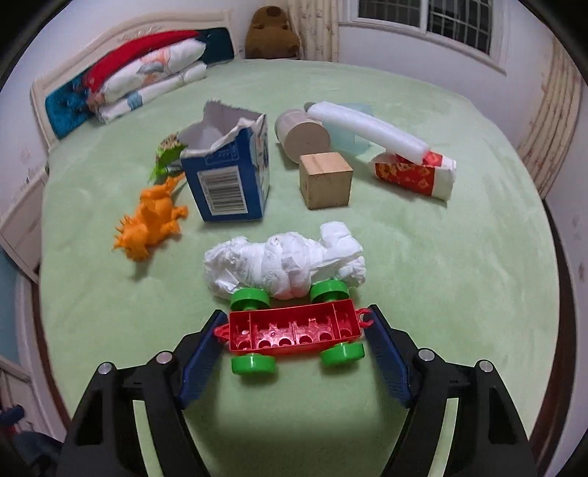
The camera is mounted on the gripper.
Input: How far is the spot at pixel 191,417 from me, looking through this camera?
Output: The spot at pixel 191,417 sits about 8.2 cm away.
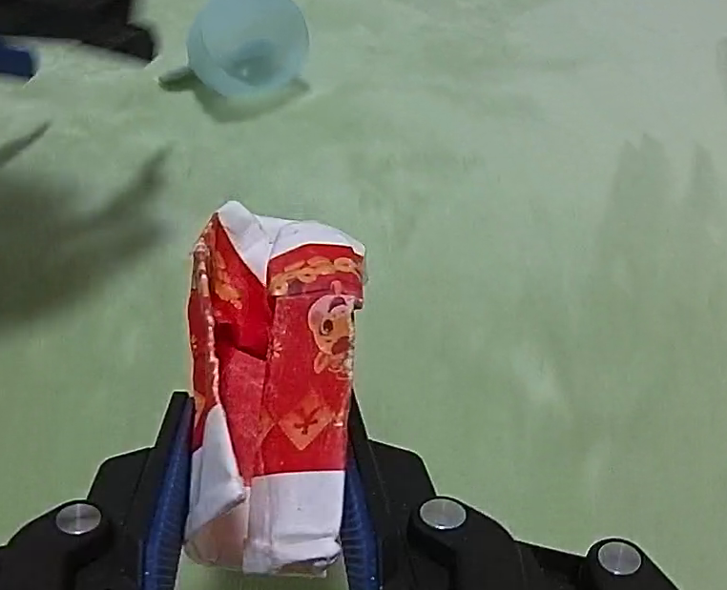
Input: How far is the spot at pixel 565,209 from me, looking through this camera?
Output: The spot at pixel 565,209 sits about 25.8 cm away.
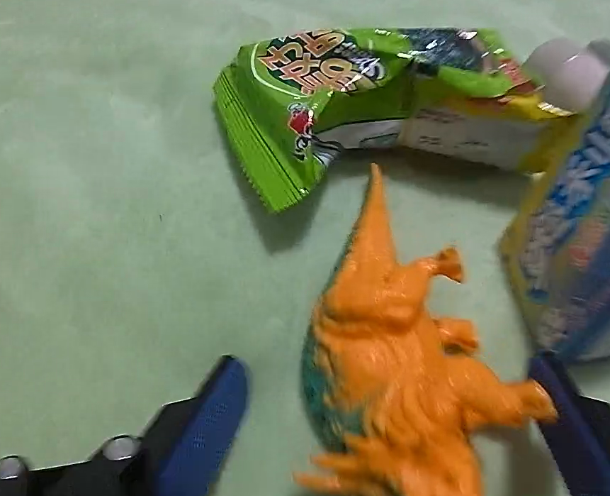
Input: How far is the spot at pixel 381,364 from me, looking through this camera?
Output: The spot at pixel 381,364 sits about 9.5 cm away.
